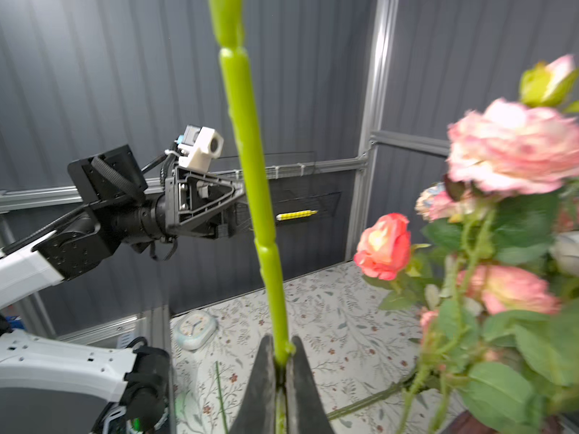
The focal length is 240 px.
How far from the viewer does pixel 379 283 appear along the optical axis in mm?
328

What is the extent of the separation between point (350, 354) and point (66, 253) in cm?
61.8

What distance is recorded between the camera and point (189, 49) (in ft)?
1.825

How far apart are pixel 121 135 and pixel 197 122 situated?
175 mm

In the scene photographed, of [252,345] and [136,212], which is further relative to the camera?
[252,345]

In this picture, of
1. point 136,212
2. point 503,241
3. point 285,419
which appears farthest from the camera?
point 136,212

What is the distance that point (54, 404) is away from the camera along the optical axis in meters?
0.507

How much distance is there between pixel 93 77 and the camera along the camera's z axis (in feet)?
1.636

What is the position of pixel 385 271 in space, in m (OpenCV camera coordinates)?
(0.112, 0.060, 0.291)

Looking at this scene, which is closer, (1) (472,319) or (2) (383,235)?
(1) (472,319)

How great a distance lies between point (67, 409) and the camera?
500 millimetres

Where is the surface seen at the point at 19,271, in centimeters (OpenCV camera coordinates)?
(-34.4, 6.5, 30.0)

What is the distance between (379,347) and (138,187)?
657 millimetres

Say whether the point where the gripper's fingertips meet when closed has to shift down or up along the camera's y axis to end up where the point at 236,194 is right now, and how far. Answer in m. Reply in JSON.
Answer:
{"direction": "up", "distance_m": 0.072}

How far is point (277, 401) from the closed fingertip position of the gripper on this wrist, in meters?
0.025

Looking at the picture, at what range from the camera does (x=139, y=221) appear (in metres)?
0.311

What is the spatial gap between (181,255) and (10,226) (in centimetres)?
36.9

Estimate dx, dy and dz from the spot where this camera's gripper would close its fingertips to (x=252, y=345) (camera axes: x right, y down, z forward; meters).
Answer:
(-0.095, 0.267, 0.550)

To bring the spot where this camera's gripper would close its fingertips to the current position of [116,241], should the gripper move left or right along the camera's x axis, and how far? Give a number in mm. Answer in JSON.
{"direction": "left", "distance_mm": 235}

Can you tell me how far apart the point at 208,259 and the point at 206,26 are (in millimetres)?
592

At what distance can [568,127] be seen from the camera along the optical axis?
0.150 meters

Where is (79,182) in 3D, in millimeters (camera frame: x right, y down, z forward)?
(-257, -40, 288)

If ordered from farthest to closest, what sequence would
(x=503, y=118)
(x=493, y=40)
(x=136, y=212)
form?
(x=493, y=40) > (x=136, y=212) > (x=503, y=118)

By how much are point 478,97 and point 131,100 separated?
805mm

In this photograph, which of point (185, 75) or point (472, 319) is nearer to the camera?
point (472, 319)

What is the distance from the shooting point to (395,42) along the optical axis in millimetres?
739

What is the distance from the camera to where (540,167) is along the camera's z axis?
0.488ft
